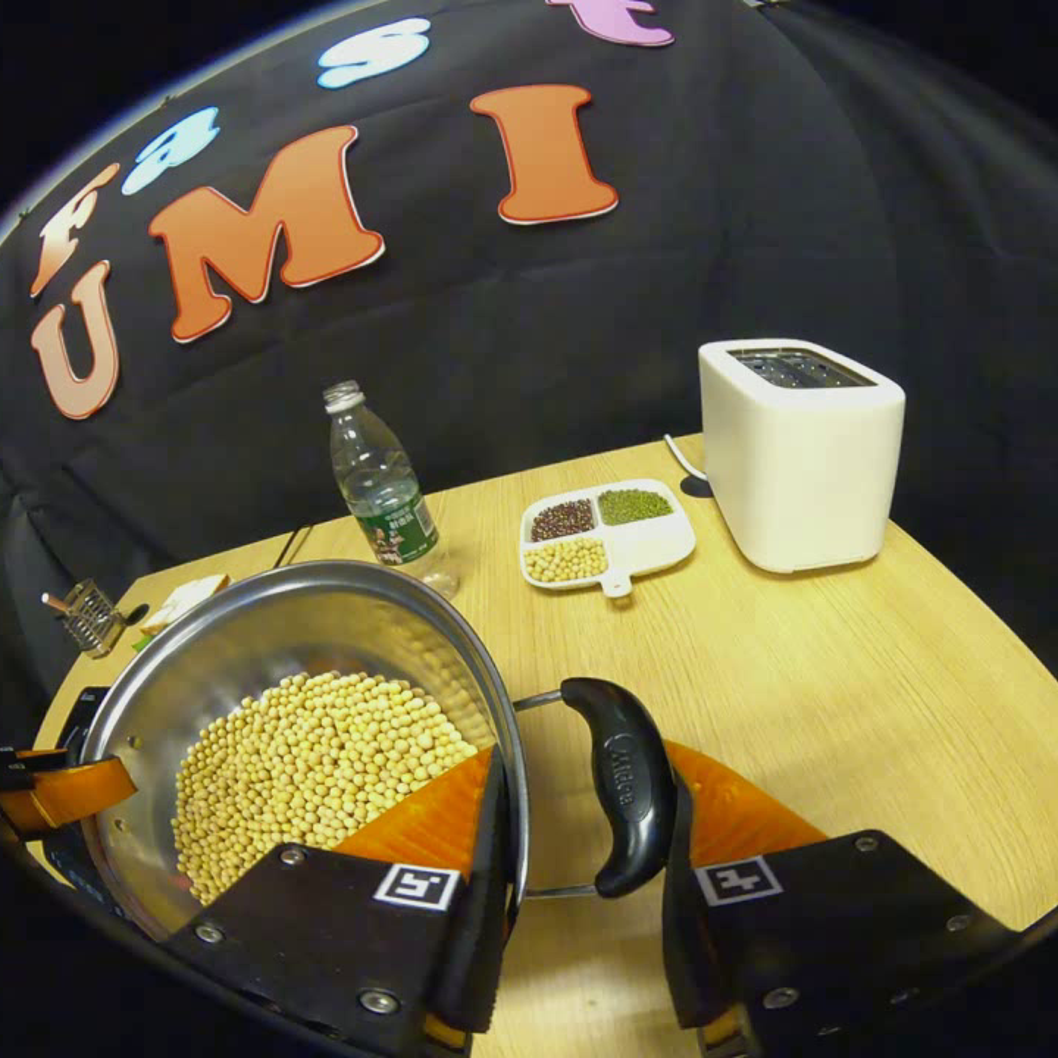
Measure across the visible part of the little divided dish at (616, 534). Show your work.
Real size ≈ 16.1 cm
Edges: (517, 560), (689, 524)
Apparent size = √((689 - 517)² + (560 - 524)²) = 176 px
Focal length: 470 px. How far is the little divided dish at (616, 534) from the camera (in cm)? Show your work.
Distance = focal length × real size / apparent size = 470 × 16.1 / 176 = 43.0 cm
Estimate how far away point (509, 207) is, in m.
0.480
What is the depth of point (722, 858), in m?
0.069
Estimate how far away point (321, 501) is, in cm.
69.3
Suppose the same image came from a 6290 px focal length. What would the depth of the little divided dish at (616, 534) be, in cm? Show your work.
Distance = focal length × real size / apparent size = 6290 × 16.1 / 176 = 575.4 cm
